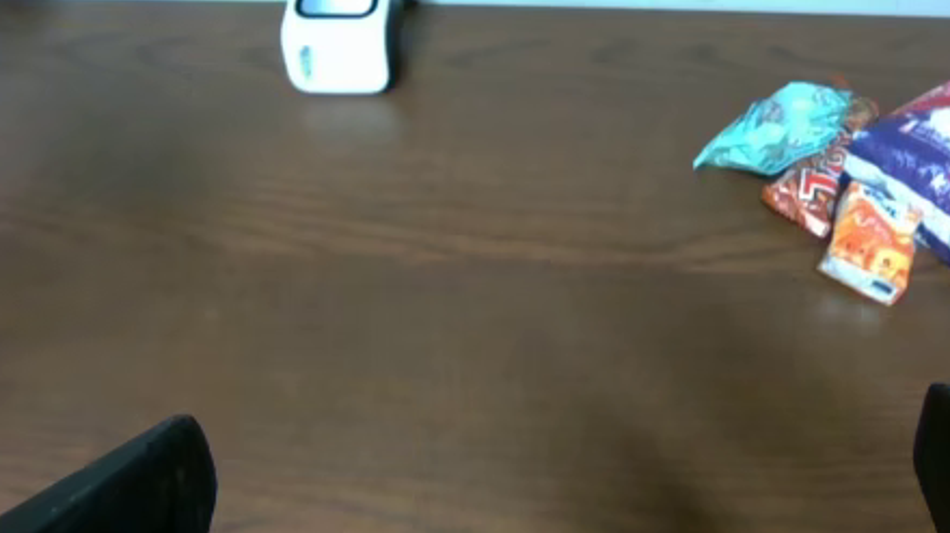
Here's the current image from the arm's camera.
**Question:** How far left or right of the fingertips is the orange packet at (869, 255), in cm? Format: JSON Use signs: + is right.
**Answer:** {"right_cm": 20.1}

